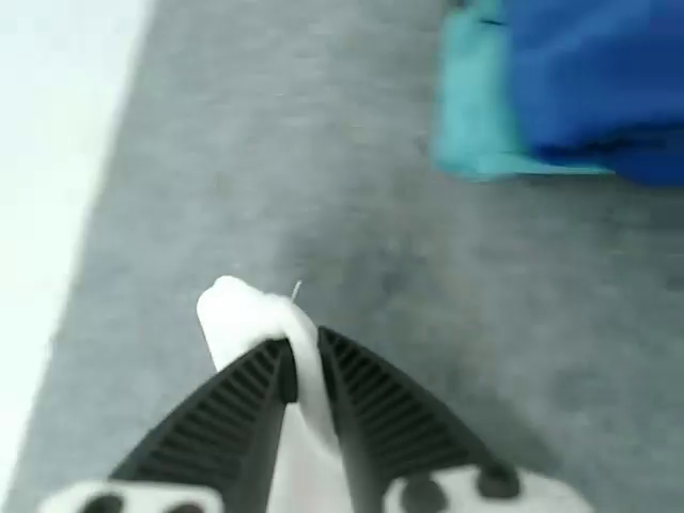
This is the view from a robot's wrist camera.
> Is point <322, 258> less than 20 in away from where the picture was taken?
Yes.
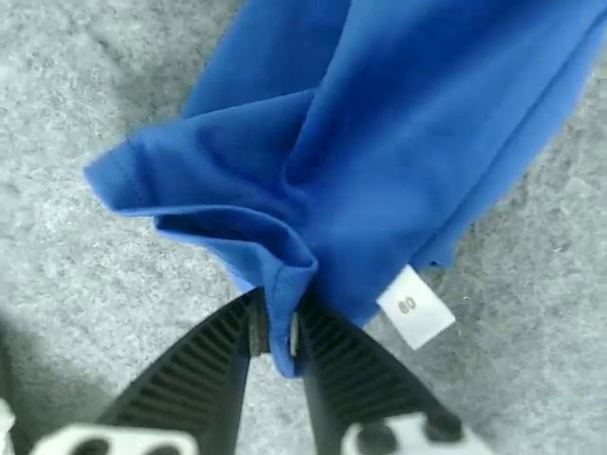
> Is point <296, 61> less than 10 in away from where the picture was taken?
Yes.
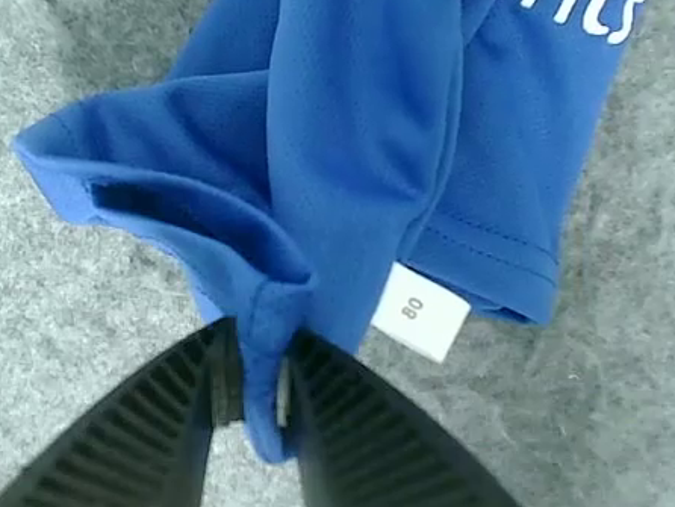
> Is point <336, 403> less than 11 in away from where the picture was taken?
Yes.
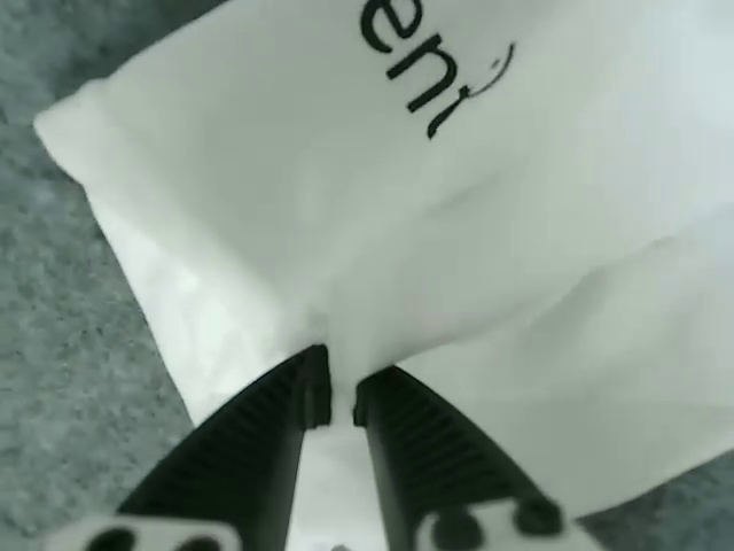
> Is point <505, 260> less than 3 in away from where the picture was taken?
No.
